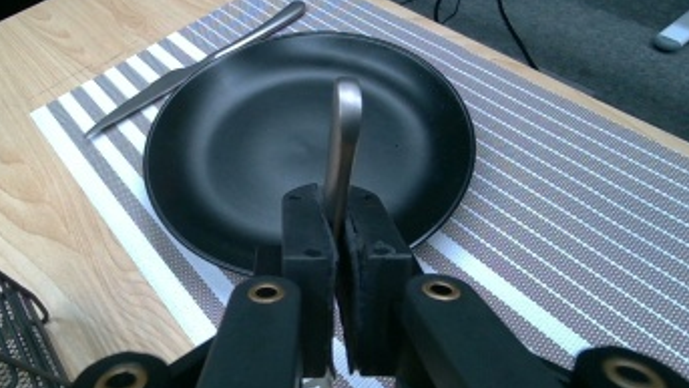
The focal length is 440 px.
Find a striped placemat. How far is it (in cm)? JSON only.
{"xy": [577, 238], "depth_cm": 25.0}
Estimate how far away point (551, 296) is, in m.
0.23
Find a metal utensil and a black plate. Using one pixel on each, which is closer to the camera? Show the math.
Metal utensil: pixel (129, 105), depth ≈ 35.1 cm
Black plate: pixel (240, 135), depth ≈ 31.2 cm
Depths: 31.2 < 35.1
Closer: black plate
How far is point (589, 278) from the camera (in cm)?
23.6
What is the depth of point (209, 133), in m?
0.31
